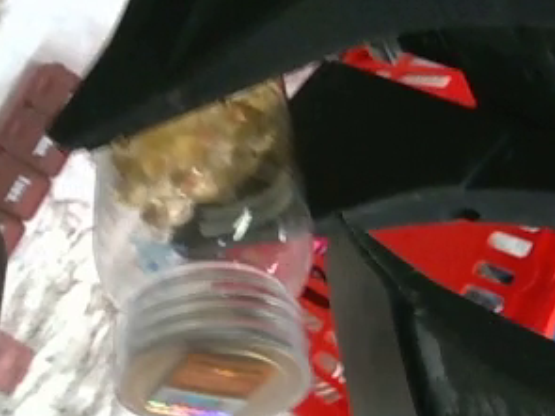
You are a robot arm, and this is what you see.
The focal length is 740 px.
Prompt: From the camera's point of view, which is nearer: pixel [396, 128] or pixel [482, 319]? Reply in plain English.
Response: Pixel [482, 319], it seems.

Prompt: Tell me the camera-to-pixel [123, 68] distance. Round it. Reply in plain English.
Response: I'd say 16 cm.

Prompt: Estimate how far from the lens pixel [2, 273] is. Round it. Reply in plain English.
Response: That's 15 cm.

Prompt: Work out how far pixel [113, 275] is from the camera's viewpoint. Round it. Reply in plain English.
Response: It's about 16 cm away.

